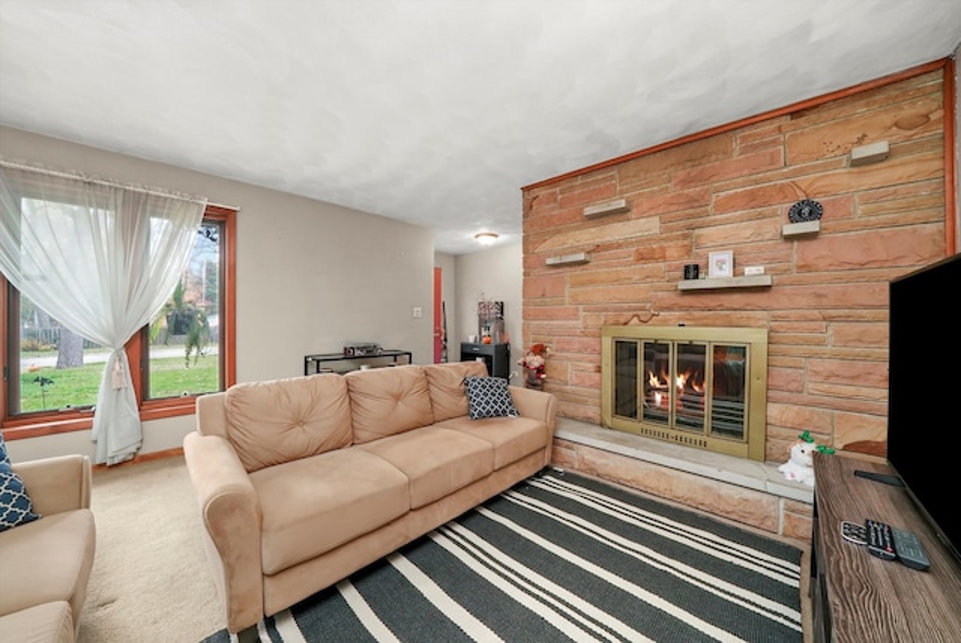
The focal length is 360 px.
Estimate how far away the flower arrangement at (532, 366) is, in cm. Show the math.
Opposite edges: (534, 343), (532, 384)
Real span parallel to the image plane ≈ 39.4 cm
Span in pixels = √((534 - 532)² + (384 - 343)²) = 41 px
Depth = focal length × real span / span in pixels = 360 × 39.4 / 41 = 346.0 cm
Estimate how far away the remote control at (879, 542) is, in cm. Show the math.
Opposite edges: (876, 520), (883, 559)
Real span parallel to the image plane ≈ 11.4 cm
Span in pixels = √((883 - 876)² + (559 - 520)²) = 40 px
Depth = focal length × real span / span in pixels = 360 × 11.4 / 40 = 102.6 cm
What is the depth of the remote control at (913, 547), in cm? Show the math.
Opposite edges: (892, 528), (928, 571)
Real span parallel to the image plane ≈ 15.2 cm
Span in pixels = √((928 - 892)² + (571 - 528)²) = 56 px
Depth = focal length × real span / span in pixels = 360 × 15.2 / 56 = 97.7 cm
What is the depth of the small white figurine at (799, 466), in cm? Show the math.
Opposite edges: (797, 441), (797, 482)
Real span parallel to the image plane ≈ 23.5 cm
Span in pixels = 482 - 441 = 41 px
Depth = focal length × real span / span in pixels = 360 × 23.5 / 41 = 206.3 cm
